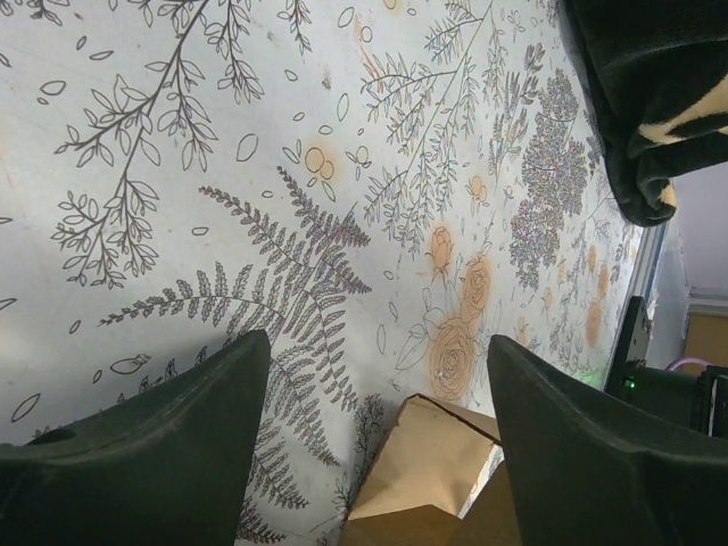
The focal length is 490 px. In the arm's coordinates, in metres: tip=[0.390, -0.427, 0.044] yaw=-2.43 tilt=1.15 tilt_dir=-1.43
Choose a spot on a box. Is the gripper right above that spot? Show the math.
Box: pixel (425, 489)
Spot straight below the gripper: (309, 332)
Offset right in the image ≈ 0.062 m
Offset up in the image ≈ -0.075 m
Image right, in the arm's axes = (cos(yaw), sin(yaw)) = (cos(-2.43), sin(-2.43)) = (-0.757, -0.653)
Image up, in the arm's axes = (-sin(yaw), cos(yaw)) = (0.653, -0.757)
Move = offset right × image right + offset up × image up = 0.062 × (-0.757, -0.653) + (-0.075) × (0.653, -0.757) = (-0.096, 0.016) m
New position = tip + move = (0.390, -0.427) + (-0.096, 0.016) = (0.294, -0.411) m
Distance to move = √((-0.096)² + 0.016²) = 0.097 m
Lined up (within 0.02 m)? 0.097 ≥ 0.02, so no
